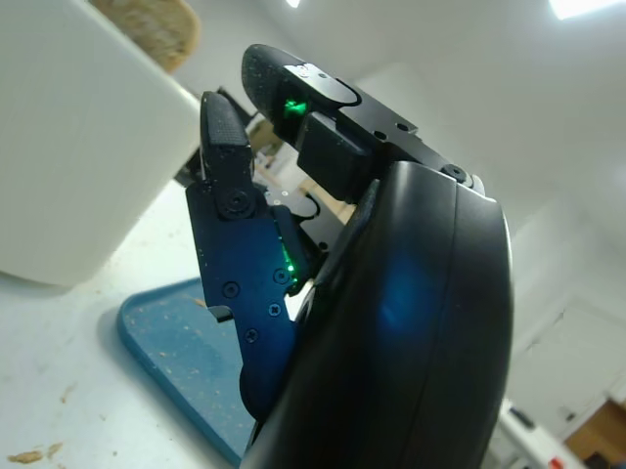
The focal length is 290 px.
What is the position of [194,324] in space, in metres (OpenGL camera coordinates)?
(-0.105, -0.089, -0.280)

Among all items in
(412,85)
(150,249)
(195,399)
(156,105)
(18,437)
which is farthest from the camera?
(412,85)

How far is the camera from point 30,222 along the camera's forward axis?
6.89 inches

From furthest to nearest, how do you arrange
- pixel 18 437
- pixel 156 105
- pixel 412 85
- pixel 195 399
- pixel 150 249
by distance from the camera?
pixel 412 85 > pixel 150 249 > pixel 195 399 > pixel 156 105 > pixel 18 437

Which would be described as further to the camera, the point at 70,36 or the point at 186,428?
the point at 186,428

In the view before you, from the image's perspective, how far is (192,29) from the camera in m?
0.187

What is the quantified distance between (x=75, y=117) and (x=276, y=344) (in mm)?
174

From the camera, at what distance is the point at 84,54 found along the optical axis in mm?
148

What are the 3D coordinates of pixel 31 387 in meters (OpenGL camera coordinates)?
(-0.143, -0.082, -0.150)

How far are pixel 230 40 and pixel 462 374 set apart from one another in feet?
14.432

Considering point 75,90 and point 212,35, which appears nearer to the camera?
point 75,90

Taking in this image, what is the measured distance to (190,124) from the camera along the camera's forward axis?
19.1cm

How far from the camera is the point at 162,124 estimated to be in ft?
0.602

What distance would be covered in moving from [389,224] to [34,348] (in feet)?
0.705

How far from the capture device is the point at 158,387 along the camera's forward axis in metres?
0.207

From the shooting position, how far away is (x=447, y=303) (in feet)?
0.183

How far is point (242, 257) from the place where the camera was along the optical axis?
0.076 metres

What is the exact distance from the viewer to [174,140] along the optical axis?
19.2 centimetres

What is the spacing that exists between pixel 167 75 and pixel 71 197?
9.5cm

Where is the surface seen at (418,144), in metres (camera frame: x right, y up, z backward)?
(0.035, 0.027, -0.090)

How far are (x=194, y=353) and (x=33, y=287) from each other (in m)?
0.124

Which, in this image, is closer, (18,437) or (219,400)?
(18,437)

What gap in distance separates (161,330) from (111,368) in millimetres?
55
